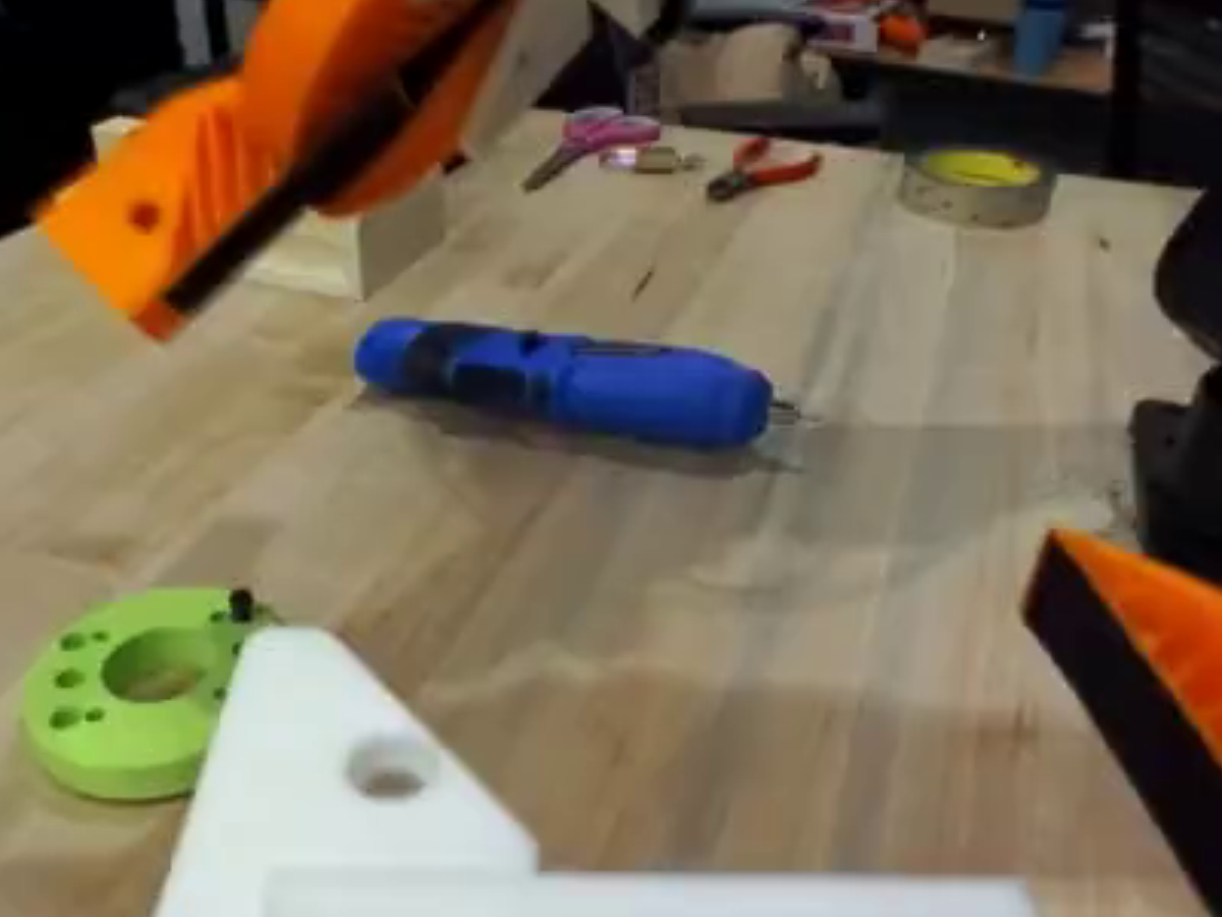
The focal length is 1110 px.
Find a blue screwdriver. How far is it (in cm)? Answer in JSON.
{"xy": [649, 392], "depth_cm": 51.0}
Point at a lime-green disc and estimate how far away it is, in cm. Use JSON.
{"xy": [126, 680], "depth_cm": 38.9}
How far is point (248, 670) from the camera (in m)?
0.15
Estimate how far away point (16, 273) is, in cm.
70.3
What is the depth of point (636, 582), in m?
0.45
